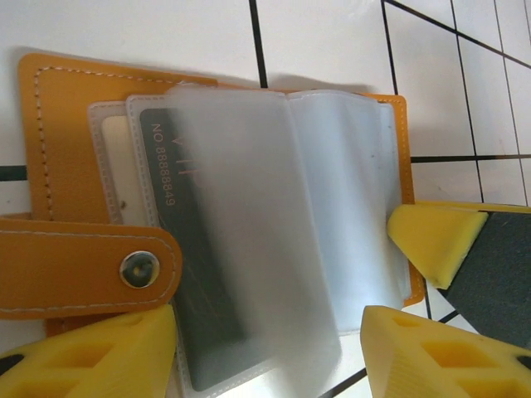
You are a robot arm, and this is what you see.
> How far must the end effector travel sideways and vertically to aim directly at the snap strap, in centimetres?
Left: 4.2 cm, up: 2.6 cm.
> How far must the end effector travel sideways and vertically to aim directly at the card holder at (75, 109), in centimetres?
Left: 5.3 cm, up: 5.5 cm.
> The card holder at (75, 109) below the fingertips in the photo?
No.
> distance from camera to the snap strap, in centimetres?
7.3 cm.
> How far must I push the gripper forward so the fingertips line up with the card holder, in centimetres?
2.2 cm.
